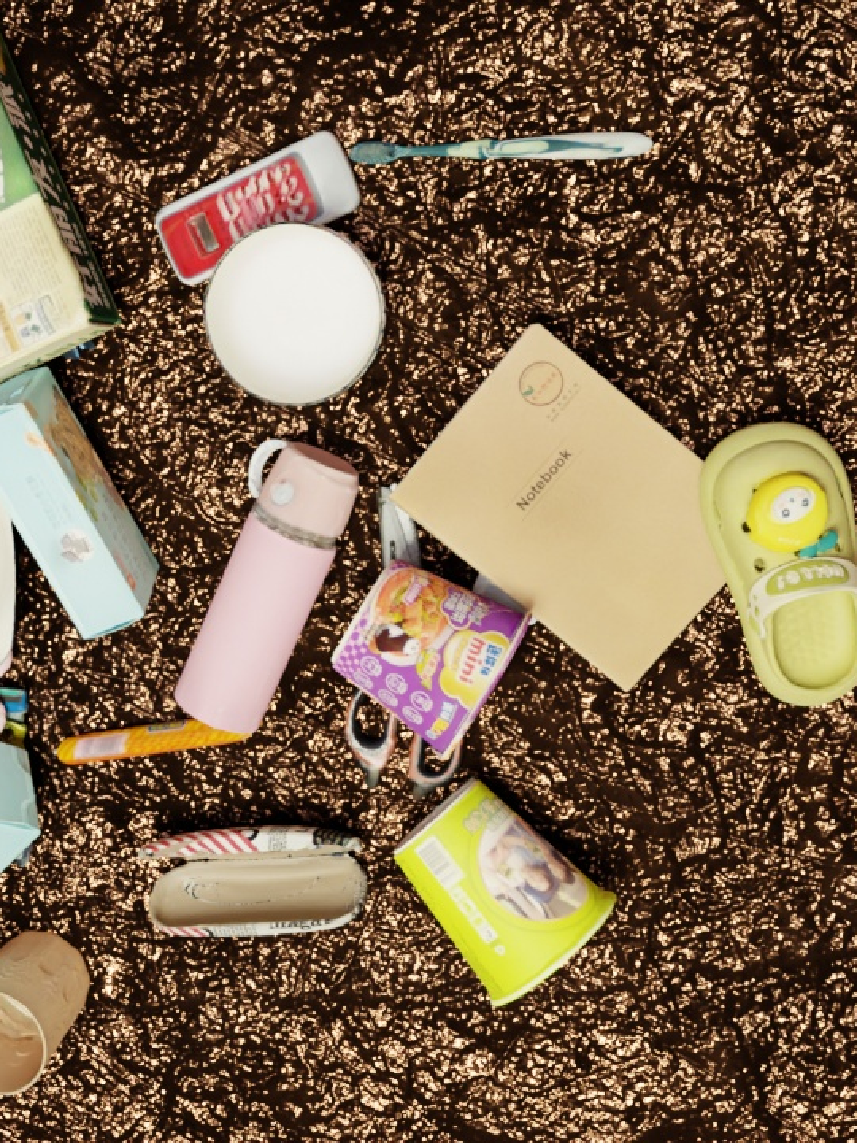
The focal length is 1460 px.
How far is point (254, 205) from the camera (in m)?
0.956
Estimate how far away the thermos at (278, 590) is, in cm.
100.3
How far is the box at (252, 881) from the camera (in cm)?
104.7
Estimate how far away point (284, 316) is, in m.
0.918
